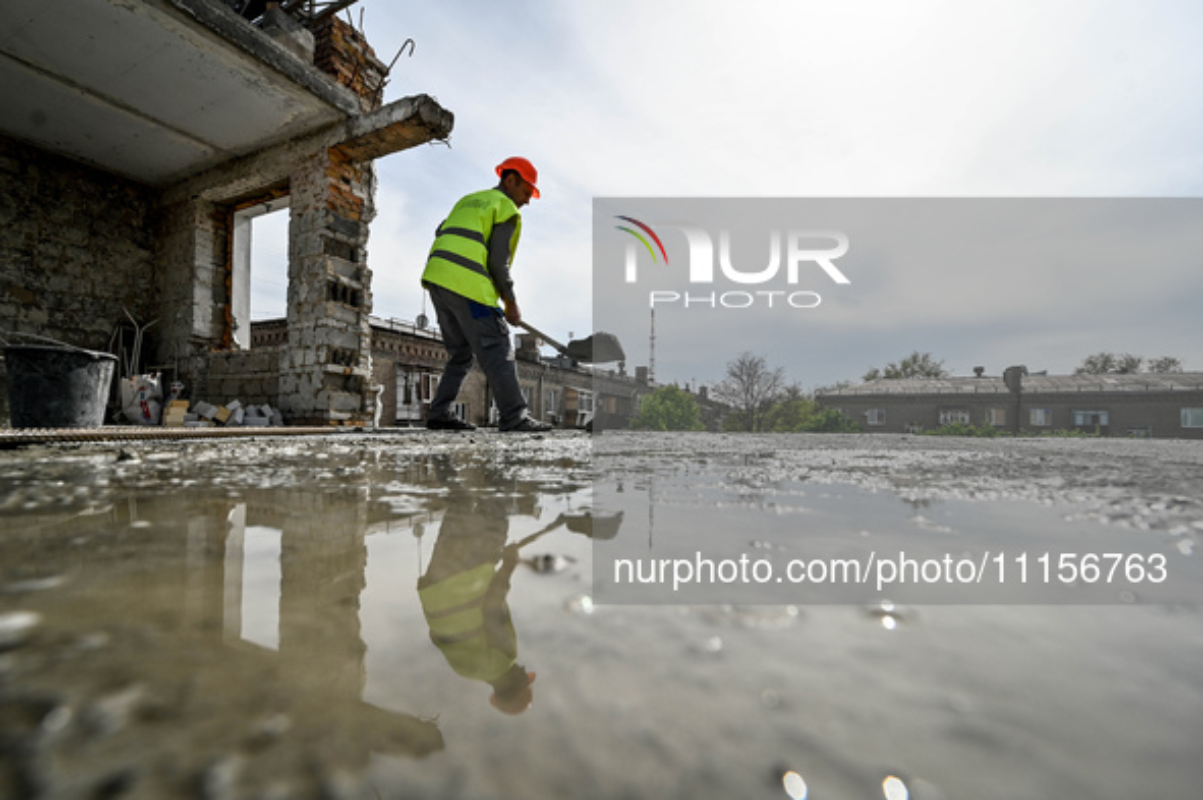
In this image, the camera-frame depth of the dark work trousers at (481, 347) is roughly 3.75 m.
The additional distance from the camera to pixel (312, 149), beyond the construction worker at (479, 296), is 1.14 m.
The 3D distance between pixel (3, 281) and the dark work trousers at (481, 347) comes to 3.64 m.
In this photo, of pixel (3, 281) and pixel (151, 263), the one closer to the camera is pixel (3, 281).
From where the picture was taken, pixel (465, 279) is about 3.69 m away.
